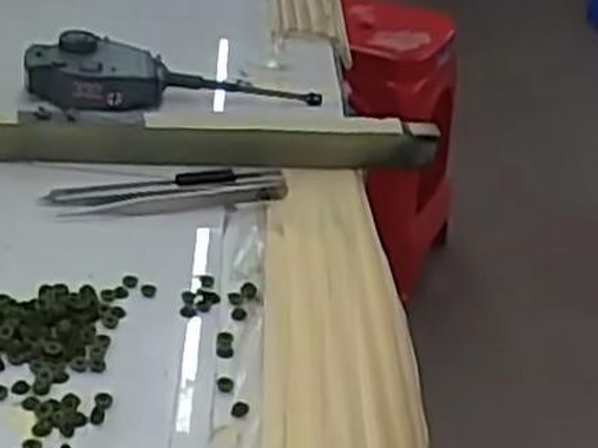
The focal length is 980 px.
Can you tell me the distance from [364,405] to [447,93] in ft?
4.794

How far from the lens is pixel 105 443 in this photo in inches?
14.08

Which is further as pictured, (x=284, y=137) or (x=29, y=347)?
(x=284, y=137)

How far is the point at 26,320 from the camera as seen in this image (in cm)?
40.0

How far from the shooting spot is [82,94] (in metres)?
0.582

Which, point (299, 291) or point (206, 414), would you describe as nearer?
point (206, 414)

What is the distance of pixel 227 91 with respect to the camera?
24.95 inches

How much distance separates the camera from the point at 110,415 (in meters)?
0.370

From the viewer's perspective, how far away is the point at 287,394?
388 mm

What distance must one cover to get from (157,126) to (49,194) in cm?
7.4

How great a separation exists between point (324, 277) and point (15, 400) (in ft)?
0.528

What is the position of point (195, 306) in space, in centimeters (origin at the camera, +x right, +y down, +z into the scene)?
(-4.7, 3.7, 44.1)

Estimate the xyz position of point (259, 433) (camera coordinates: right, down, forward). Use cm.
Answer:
(-1.5, 7.9, 36.9)

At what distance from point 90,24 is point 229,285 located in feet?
3.098

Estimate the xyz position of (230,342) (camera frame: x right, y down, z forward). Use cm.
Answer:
(-2.9, 5.1, 41.7)

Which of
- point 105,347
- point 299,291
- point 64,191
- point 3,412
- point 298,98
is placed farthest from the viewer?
point 298,98

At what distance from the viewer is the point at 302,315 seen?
430 mm

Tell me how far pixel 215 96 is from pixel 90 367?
284 millimetres

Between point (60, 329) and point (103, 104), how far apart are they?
0.221 meters

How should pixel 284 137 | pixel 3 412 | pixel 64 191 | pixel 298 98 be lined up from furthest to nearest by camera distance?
pixel 298 98 → pixel 284 137 → pixel 64 191 → pixel 3 412

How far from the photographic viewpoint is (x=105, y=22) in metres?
1.307

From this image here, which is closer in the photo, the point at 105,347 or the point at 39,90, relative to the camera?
the point at 105,347

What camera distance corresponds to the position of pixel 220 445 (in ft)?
1.206
